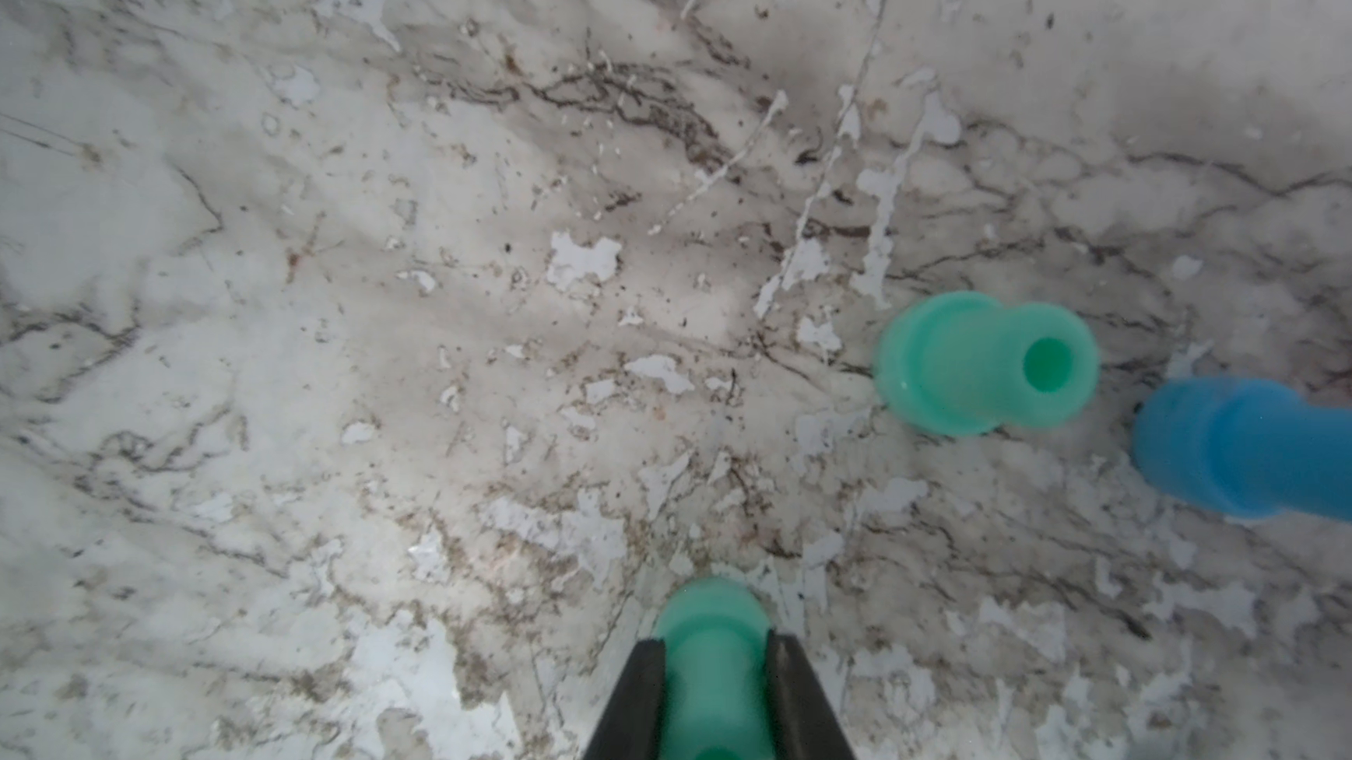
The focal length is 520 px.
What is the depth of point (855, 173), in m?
0.112
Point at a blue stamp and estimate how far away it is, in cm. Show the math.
Position in the image: (1283, 453)
Edge pixels: (1285, 509), (1296, 392)
Apparent span = √((1296 - 1285)² + (509 - 392)²) = 118 px
Real span ≈ 2.0 cm
Distance = focal length × real span / apparent span = 520 × 2.0 / 118 = 8.8 cm
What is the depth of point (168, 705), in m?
0.111
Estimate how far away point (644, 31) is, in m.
0.110
